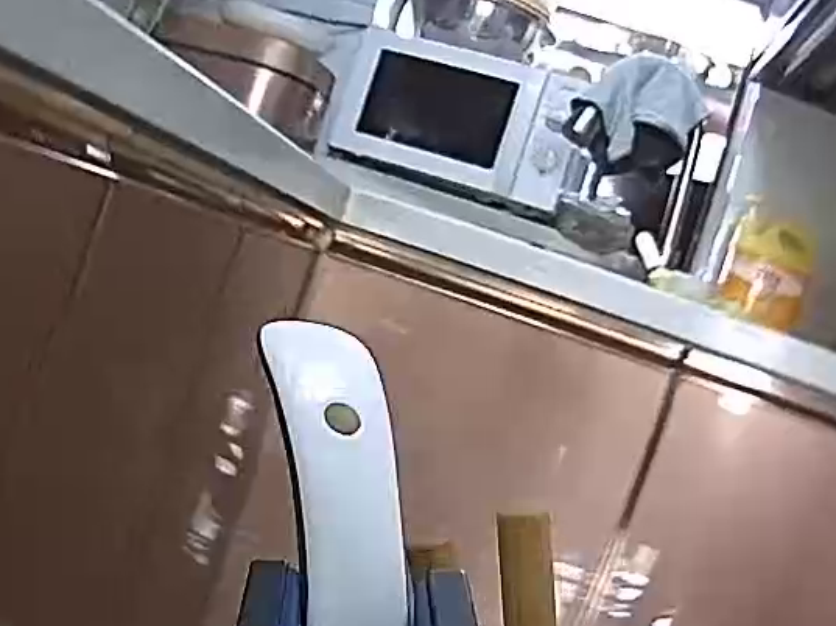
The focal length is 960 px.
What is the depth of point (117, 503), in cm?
75.8
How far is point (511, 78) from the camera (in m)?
1.62
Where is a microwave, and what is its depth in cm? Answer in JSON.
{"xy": [435, 111], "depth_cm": 165.7}
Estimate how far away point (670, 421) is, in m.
1.08
